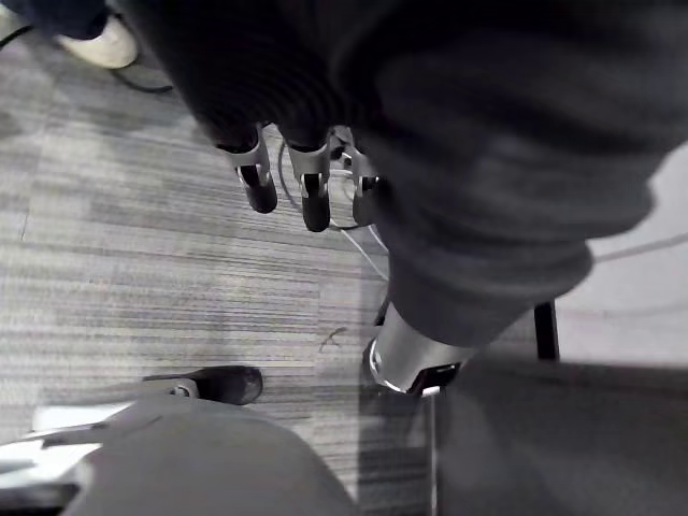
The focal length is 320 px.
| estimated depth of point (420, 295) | 7.0 centimeters |
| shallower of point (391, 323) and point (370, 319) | Point (391, 323) |
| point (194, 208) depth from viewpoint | 62.3 centimeters |
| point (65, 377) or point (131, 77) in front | Point (65, 377) |
